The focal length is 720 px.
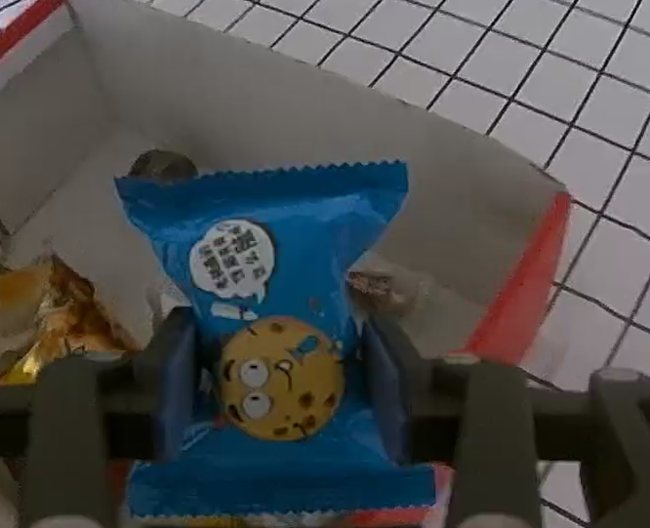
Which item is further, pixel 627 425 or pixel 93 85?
pixel 93 85

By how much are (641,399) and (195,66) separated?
0.29 metres

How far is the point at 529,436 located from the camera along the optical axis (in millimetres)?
79

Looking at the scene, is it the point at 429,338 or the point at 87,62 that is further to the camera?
the point at 87,62

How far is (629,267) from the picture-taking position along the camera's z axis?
1.098 ft

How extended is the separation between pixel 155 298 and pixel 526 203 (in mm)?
179

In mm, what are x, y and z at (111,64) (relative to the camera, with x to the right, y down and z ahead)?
(-116, -107, 374)

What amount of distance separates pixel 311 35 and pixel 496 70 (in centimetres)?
12.1

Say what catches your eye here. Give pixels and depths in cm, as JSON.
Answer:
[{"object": "blue cookie packet", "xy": [276, 322], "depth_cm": 13.7}]

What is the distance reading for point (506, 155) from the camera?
247mm

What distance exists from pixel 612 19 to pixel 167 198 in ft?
1.22

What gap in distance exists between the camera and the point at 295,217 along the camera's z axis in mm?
146

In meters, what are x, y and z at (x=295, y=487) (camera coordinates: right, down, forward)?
(-0.005, 0.042, 0.130)

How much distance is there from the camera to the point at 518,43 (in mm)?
420

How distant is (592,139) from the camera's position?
1.236 ft

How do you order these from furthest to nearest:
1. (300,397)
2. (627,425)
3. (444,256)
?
1. (444,256)
2. (300,397)
3. (627,425)

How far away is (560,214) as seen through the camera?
0.774 feet

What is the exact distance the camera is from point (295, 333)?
135 millimetres
